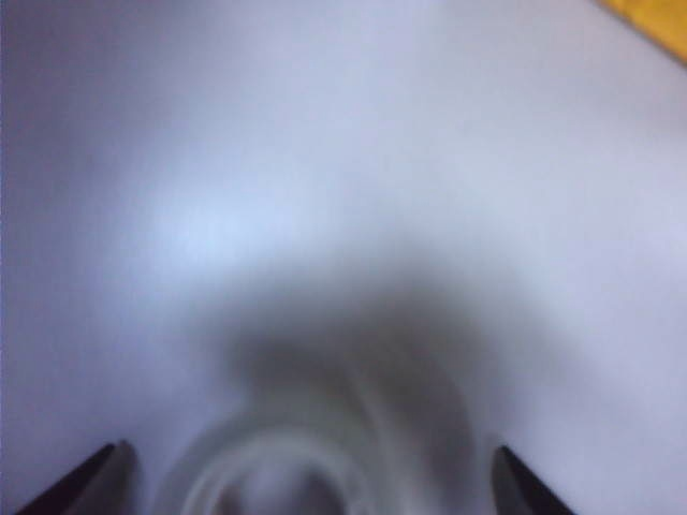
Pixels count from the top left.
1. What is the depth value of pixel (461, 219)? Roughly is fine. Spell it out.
Eleven centimetres
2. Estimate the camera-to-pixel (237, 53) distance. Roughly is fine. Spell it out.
Eleven centimetres
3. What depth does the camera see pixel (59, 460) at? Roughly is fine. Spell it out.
Ten centimetres
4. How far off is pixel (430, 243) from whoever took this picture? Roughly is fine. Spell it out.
Eleven centimetres
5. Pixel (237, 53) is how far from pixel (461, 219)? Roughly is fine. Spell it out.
Six centimetres
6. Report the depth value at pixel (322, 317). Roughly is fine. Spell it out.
Eleven centimetres
